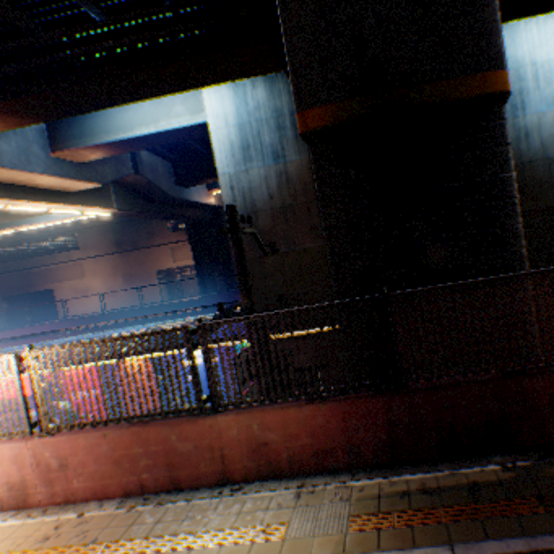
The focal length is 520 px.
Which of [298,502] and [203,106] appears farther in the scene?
[203,106]

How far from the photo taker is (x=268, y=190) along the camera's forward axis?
18.0 metres

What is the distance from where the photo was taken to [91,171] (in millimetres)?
21867

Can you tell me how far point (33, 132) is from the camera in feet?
61.2

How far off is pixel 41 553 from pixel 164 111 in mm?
15149

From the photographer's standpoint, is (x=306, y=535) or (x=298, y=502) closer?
(x=306, y=535)

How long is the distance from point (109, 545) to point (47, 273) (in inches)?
2173

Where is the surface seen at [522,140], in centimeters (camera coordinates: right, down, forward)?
(795, -440, 1613)

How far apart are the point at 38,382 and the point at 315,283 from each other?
1146 cm

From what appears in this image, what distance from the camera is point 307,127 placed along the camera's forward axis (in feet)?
26.7

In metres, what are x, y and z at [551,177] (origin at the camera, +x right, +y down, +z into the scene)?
(8.89, -3.19, 16.03)

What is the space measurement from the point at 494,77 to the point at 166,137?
46.5 feet

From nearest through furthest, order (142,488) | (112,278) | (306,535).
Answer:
(306,535), (142,488), (112,278)

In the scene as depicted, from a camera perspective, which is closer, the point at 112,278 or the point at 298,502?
the point at 298,502

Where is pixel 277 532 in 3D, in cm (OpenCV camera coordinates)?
(2, 278, 567)

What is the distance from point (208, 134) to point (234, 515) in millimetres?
16101

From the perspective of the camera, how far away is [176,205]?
33.5 metres

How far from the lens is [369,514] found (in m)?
5.62

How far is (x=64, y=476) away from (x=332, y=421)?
3.88m

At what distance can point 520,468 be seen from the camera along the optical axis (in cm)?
589

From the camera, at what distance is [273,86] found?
57.9 feet

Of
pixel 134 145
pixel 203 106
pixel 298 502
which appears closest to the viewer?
pixel 298 502

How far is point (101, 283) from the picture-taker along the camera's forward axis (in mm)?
55415
